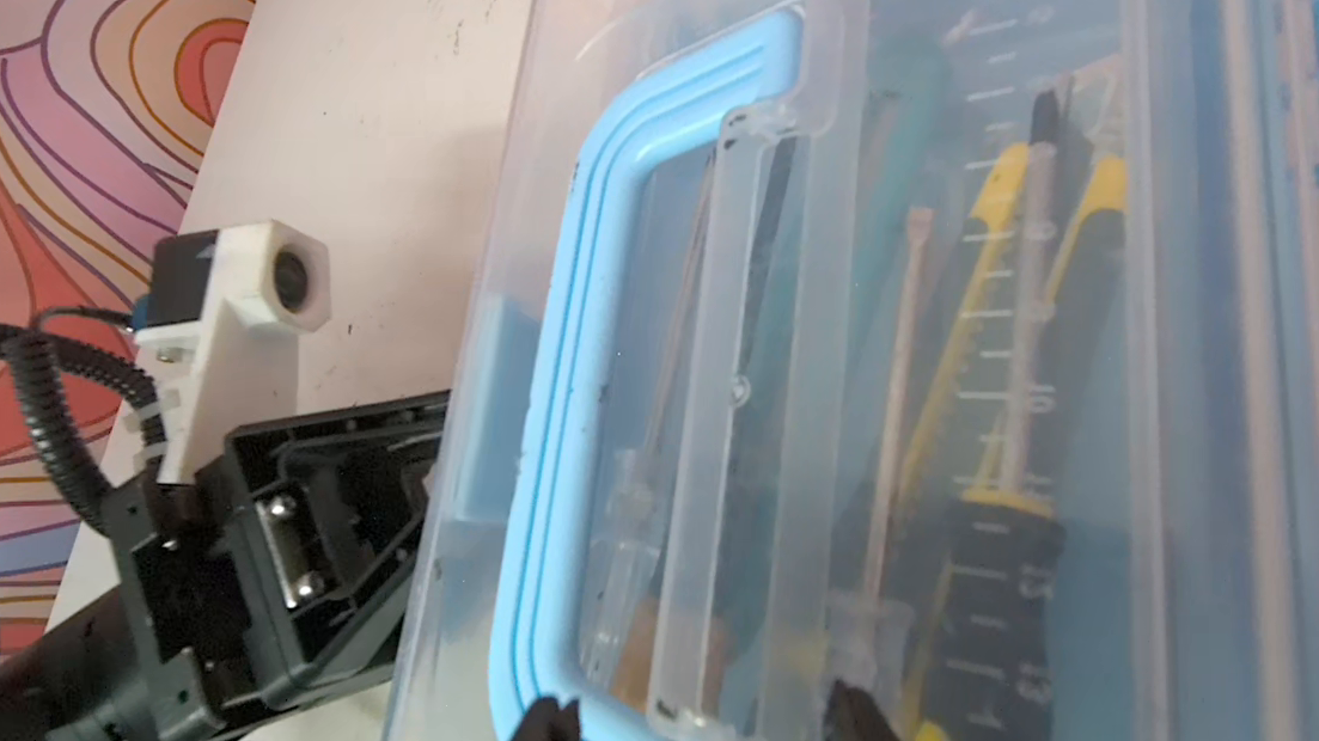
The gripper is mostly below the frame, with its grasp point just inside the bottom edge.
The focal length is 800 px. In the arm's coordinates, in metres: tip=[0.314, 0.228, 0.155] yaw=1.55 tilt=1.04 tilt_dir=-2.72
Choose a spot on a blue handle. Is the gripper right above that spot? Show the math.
Blue handle: pixel (563, 372)
Where the gripper would land: (1011, 697)
Gap right in the image ~ -0.040 m
Gap up in the image ~ 0.055 m
Image right, in the arm's axes = (cos(yaw), sin(yaw)) = (cos(1.55), sin(1.55)) = (0.021, 1.000)
Image up, in the arm's axes = (-sin(yaw), cos(yaw)) = (-1.000, 0.021)
Move = gap right * image right + gap up * image up = -0.040 * (0.021, 1.000) + 0.055 * (-1.000, 0.021) = (-0.056, -0.039) m
New position = tip + move = (0.314, 0.228) + (-0.056, -0.039) = (0.258, 0.189) m
Distance to move = sqrt((-0.056)**2 + (-0.039)**2) = 0.068 m
Lined up (within 0.02 m)? 0.068 >= 0.02, so no
